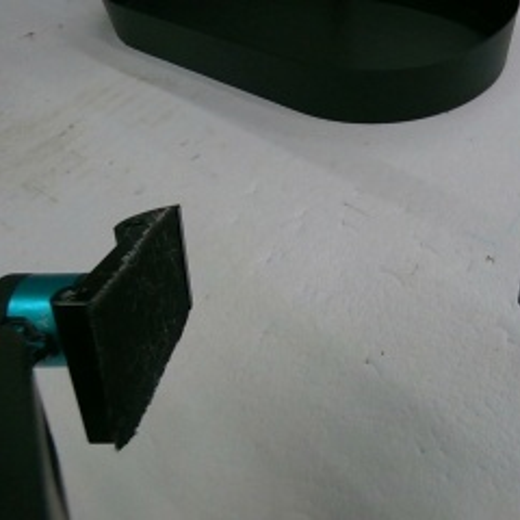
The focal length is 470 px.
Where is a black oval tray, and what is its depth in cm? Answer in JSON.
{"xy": [373, 44], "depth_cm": 29.2}
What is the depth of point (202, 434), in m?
0.146
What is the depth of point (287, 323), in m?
0.169
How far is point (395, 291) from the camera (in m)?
0.174
